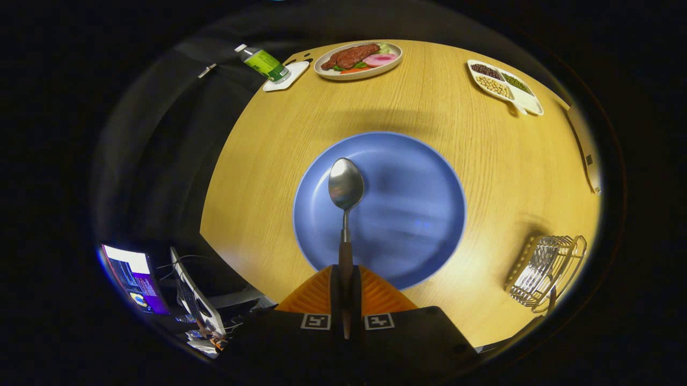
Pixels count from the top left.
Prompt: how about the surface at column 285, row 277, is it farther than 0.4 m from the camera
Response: no

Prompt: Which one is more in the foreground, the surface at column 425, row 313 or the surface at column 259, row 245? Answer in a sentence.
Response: That's the surface at column 425, row 313.

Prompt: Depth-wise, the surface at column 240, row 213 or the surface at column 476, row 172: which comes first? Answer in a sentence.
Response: The closer one is the surface at column 476, row 172.

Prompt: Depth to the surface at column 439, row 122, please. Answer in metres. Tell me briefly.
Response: Close to 0.193 m.

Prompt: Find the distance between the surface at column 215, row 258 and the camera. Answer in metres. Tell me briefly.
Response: About 0.693 m.

